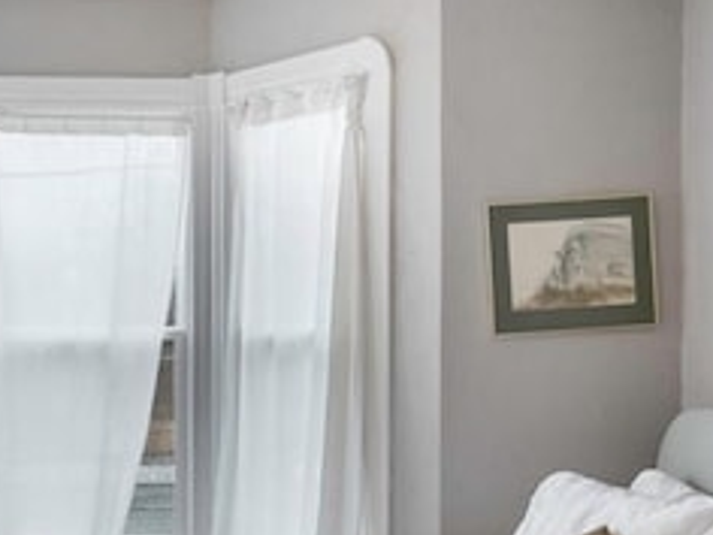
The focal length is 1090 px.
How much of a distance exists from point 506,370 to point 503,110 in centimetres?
80

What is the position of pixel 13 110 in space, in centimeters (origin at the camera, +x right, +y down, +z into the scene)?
(-129, -59, 406)

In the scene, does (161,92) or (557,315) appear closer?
(557,315)

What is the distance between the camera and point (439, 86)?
3.55 m

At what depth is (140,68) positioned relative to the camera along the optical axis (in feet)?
13.8

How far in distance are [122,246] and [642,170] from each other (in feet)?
5.94

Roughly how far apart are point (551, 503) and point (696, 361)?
38.1 inches

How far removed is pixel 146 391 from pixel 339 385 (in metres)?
0.78

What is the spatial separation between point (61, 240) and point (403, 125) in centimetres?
134

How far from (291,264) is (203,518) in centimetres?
103

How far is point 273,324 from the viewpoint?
3.89 meters

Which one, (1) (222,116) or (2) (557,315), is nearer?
(2) (557,315)

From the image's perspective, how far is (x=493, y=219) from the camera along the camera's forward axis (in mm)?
3505

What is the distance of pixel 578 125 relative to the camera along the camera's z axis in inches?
140

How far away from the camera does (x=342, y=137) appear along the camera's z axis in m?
3.78

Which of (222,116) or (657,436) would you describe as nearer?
(657,436)

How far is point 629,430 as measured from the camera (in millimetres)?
3489

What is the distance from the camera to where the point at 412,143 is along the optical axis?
364 cm

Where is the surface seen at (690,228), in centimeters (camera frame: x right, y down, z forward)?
(99, -11, 354)

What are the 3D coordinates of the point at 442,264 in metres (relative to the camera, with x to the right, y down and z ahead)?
(0.25, 0.00, 3.48)

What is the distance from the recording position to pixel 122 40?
4192 mm
